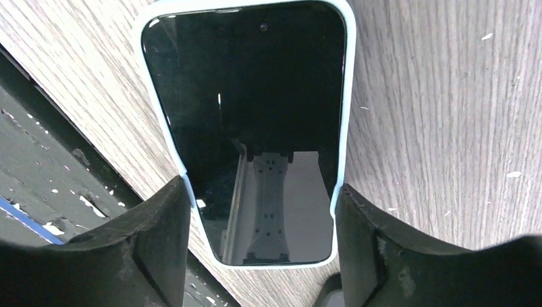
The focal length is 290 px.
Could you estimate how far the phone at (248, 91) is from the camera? approximately 11 centimetres
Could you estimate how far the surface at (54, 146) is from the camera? approximately 14 centimetres
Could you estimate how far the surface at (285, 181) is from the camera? approximately 14 centimetres
